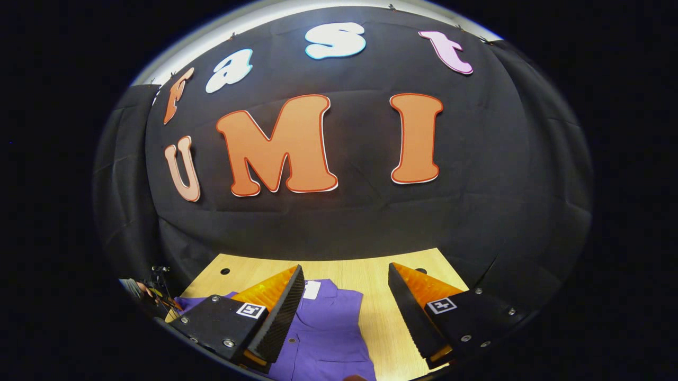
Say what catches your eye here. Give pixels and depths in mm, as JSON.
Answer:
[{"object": "table", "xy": [371, 270], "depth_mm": 591}]

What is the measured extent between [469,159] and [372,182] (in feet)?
1.135

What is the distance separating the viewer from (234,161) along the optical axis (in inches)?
17.14

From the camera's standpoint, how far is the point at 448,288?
0.270 feet

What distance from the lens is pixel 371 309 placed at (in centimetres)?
39.8

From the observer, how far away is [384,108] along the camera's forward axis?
373 mm

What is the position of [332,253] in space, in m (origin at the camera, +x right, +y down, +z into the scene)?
(-0.030, 0.261, 0.639)

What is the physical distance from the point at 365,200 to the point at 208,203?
0.592 metres

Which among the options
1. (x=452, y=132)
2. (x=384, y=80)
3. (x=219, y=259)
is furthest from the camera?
(x=219, y=259)

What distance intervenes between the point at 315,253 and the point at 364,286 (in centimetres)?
24.6

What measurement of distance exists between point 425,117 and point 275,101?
0.405m

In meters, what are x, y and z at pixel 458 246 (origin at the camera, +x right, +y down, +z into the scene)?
(0.550, 0.269, 0.614)

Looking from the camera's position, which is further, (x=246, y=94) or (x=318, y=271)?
(x=318, y=271)

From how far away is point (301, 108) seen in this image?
37.3 cm

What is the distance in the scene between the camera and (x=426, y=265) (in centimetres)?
55.3

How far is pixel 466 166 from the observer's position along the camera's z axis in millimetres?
441

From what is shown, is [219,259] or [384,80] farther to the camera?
[219,259]

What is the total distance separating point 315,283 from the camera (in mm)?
529
